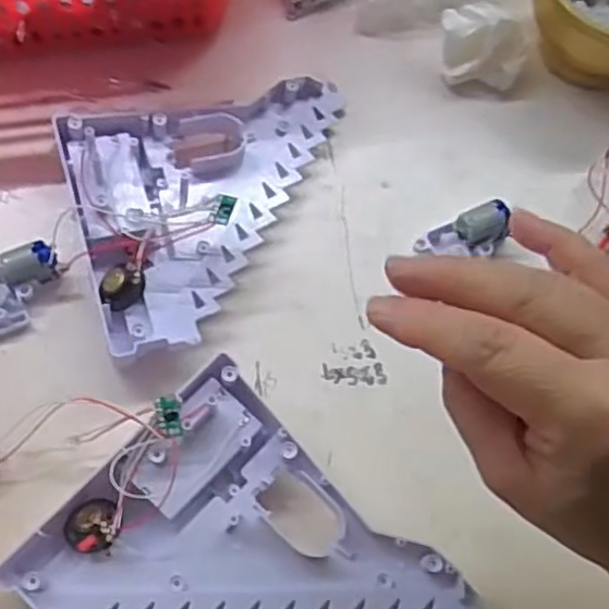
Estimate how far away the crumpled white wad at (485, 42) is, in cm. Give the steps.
Opposite edges: (489, 3), (490, 89)
Real size ≈ 4.8 cm
Size in pixels = sqrt((490 - 489)^2 + (89 - 3)^2) = 86 px
Focal length ≈ 710 px
Distance = focal length * real size / size in pixels = 710 * 4.8 / 86 = 39.6 cm
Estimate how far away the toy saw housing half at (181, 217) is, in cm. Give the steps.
Opposite edges: (65, 181), (342, 115)
Real size ≈ 14.8 cm
Size in pixels = sqrt((342 - 65)^2 + (181 - 115)^2) = 285 px
Distance = focal length * real size / size in pixels = 710 * 14.8 / 285 = 36.9 cm
